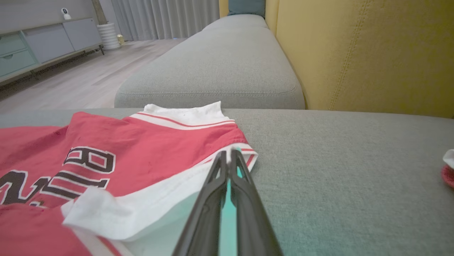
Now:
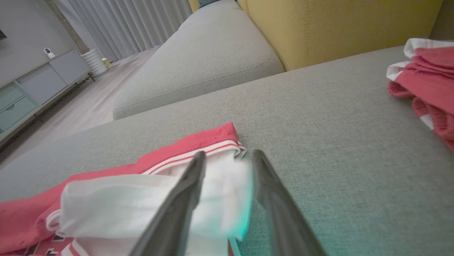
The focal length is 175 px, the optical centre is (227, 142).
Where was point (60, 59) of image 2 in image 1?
[75, 23]
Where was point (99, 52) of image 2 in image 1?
[117, 27]
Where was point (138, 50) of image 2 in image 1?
[156, 37]
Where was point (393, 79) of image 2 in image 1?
[452, 165]
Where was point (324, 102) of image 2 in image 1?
[368, 166]
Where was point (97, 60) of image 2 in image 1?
[112, 35]
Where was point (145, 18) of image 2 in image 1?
[171, 9]
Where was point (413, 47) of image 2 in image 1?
out of view
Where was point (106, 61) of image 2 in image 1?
[120, 38]
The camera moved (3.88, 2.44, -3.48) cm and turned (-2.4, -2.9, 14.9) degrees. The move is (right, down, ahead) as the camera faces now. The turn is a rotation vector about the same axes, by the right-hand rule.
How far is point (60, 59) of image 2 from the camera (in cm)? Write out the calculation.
Same point in image 1: (75, 23)
Lens distortion: too large to triangulate
Depth ≈ 218.9 cm
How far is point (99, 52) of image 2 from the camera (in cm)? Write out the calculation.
Same point in image 1: (117, 27)
Lens distortion: small
With the camera's turn undone = (117, 27) rotated by (2.4, 2.9, -14.9) degrees = (100, 52)
Shift in x = 100 - 99 = 1 px, too small to triangulate
Depth ≈ 332.2 cm
